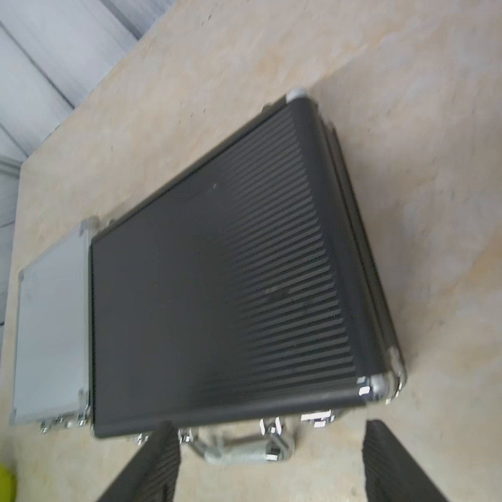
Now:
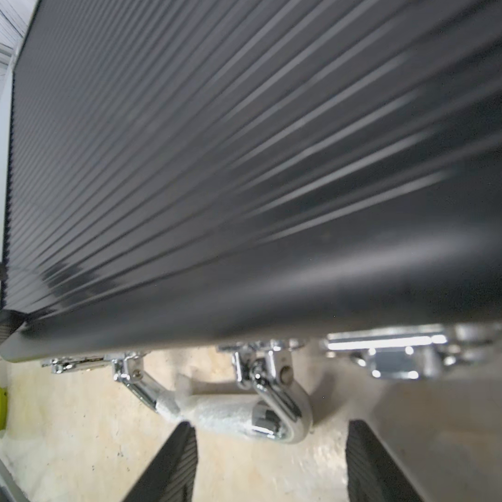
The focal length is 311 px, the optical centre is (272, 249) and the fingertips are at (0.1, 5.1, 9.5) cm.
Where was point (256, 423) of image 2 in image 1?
[268, 453]
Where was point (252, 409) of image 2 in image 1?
[265, 447]
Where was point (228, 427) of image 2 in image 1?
[253, 458]
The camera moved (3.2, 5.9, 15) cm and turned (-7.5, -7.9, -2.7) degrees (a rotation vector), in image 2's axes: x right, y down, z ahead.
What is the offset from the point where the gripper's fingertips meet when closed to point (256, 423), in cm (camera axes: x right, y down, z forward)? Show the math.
Match in image 1: (268, 453)
Lens distortion: small
Without the rotation = (268, 453) rotated by (7.5, 7.9, 2.7) degrees = (302, 401)
Parallax in x = 302 - 256 = 46 px
Pixels from centre = 302 - 272 = 30 px
Depth = (focal length * move right - pixels from centre * move ahead) / parallax = (311 * 3.2 - 30 * 15) / 46 = (995.2 - 450) / 46 = 545.2 / 46 = 11.9 cm
Right of the camera ~ -0.6 cm
Down from the camera ~ 6.2 cm
From the fingertips = (right, down, depth) - fingertips = (-0.6, 6.2, 11.9) - (0.1, 5.1, 9.5) = (-0.7, 1.1, 2.4) cm
Between the fingers? no
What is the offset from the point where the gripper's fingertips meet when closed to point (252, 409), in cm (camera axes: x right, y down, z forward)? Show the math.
Match in image 1: (265, 447)
Lens distortion: small
Without the rotation = (265, 447) rotated by (7.5, 7.9, 2.7) degrees = (299, 395)
Parallax in x = 299 - 252 = 47 px
Pixels from centre = 299 - 272 = 27 px
Depth = (focal length * move right - pixels from centre * move ahead) / parallax = (311 * 3.2 - 27 * 15) / 47 = (995.2 - 405) / 47 = 590.2 / 47 = 12.6 cm
Right of the camera ~ -0.8 cm
Down from the camera ~ 6.0 cm
From the fingertips = (right, down, depth) - fingertips = (-0.8, 6.0, 12.6) - (0.1, 5.1, 9.5) = (-0.9, 0.9, 3.1) cm
Between the fingers? no
